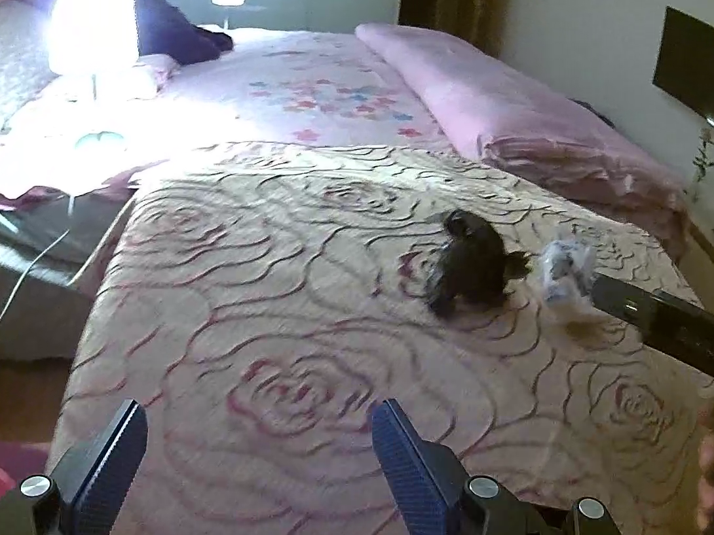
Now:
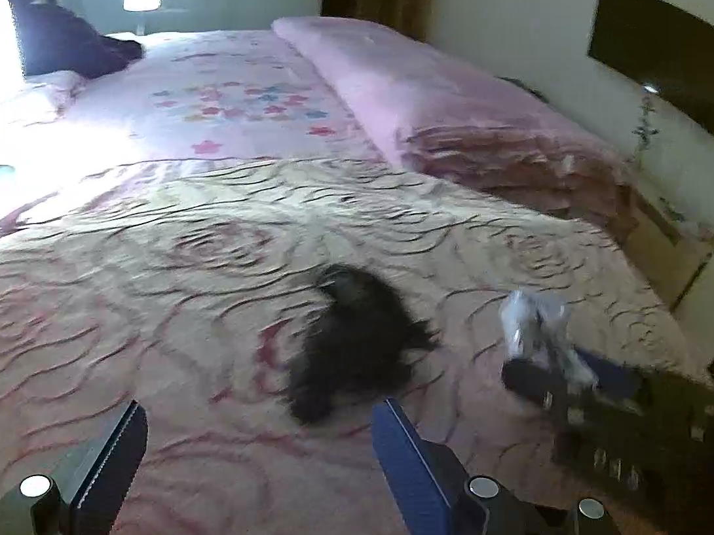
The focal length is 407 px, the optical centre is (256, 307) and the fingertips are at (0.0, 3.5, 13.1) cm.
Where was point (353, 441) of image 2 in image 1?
[471, 336]
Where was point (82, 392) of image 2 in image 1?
[265, 281]
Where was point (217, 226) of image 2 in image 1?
[355, 184]
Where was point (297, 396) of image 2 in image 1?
[434, 297]
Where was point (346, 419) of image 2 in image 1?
[466, 321]
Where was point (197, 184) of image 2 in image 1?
[326, 154]
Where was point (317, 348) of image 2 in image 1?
[445, 267]
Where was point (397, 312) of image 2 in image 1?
[503, 245]
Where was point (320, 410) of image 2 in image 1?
[449, 311]
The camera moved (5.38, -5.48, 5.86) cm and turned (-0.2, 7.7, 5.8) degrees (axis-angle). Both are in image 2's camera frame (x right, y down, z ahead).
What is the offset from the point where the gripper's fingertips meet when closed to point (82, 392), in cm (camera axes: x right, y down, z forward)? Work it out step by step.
Same point in image 1: (265, 281)
Lens distortion: too large to triangulate
Estimated depth ≈ 17.6 cm
Right of the camera ≈ -8.2 cm
Down from the camera ≈ 4.0 cm
From the fingertips = (right, down, depth) - fingertips = (-8.2, 4.0, 17.6) - (0.0, 3.5, 13.1) = (-8.2, 0.5, 4.5) cm
Would closing now pinch that exact spot? no
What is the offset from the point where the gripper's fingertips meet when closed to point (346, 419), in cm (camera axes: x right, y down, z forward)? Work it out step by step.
Same point in image 1: (466, 321)
Lens distortion: large, but it has little effect on this depth
Corrected for the turn = (466, 321) rotated by (0.2, -7.7, -5.8) degrees = (401, 301)
Disparity in y = 301 - 419 = -118 px
Pixels from centre = 301 - 307 = -6 px
Depth = (focal length · move down - pixels from centre · move ahead) / disparity = (407 · (-5.48) - (-6) · 5.86) / (-118) = (-2230.36 - (-35.16)) / (-118) = -2195.2 / (-118) = 18.6 cm
Right of the camera ≈ 4.3 cm
Down from the camera ≈ 5.3 cm
From the fingertips = (right, down, depth) - fingertips = (4.3, 5.3, 18.6) - (0.0, 3.5, 13.1) = (4.3, 1.8, 5.5) cm
Would closing now pinch that exact spot? no
